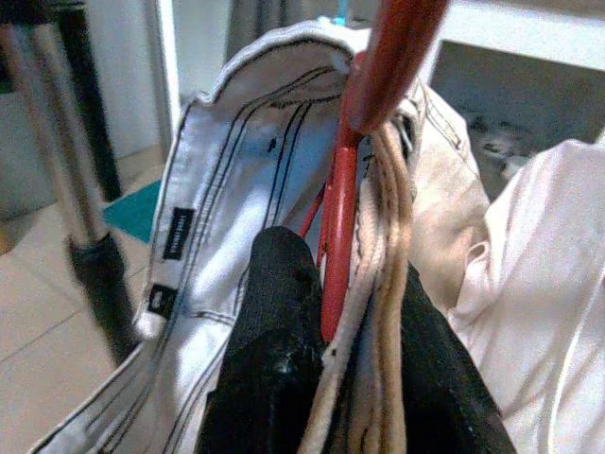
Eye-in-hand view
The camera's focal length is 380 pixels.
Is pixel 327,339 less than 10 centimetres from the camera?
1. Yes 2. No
1

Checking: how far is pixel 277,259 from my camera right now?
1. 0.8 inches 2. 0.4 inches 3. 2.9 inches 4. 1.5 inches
3

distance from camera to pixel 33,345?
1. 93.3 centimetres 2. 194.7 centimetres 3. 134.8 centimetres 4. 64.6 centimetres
1

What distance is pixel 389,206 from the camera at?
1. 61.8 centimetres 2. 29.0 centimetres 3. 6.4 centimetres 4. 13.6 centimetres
3

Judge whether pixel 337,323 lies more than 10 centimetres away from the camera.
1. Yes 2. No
2

